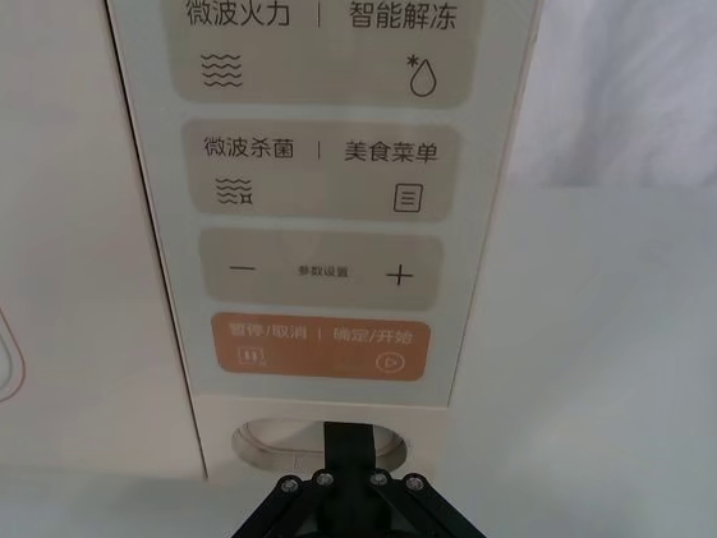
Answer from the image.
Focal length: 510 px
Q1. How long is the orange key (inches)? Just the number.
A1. 2.3

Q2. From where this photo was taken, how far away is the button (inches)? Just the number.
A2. 6.6

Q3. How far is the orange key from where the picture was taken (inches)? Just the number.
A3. 5.4

